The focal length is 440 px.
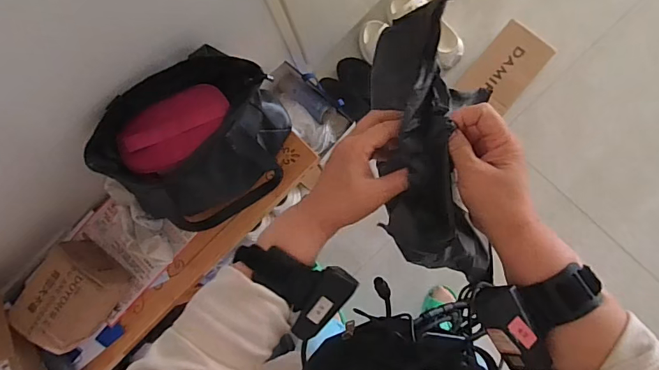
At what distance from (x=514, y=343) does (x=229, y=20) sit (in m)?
0.74

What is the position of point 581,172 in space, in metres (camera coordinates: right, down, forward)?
(0.711, -0.032, 1.277)

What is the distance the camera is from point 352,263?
127.6cm

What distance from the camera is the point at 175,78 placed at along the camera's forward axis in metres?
0.75

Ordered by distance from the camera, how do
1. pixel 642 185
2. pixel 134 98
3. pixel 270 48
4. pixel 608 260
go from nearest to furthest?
1. pixel 134 98
2. pixel 270 48
3. pixel 608 260
4. pixel 642 185

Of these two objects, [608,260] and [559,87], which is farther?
[559,87]

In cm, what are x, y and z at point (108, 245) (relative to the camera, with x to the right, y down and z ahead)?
(-48.6, 13.3, 92.5)

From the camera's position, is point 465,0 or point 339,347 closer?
point 339,347

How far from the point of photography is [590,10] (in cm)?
131.0

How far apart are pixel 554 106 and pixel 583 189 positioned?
0.25 m

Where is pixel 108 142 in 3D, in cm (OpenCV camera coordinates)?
(-37.7, -7.2, 72.7)

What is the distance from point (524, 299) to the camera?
347 mm

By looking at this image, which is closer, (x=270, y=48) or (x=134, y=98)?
(x=134, y=98)

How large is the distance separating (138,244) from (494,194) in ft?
2.50

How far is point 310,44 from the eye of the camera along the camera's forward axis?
1.25 m

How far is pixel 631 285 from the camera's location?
45.46 inches

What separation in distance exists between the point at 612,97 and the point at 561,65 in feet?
0.57

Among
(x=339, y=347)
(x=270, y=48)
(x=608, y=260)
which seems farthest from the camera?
(x=608, y=260)

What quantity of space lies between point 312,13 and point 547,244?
102.8 cm

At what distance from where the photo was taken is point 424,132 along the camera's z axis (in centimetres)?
39.1

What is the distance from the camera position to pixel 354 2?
1.24 meters

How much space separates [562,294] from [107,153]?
69.4 centimetres

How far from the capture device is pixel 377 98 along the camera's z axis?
0.47 meters
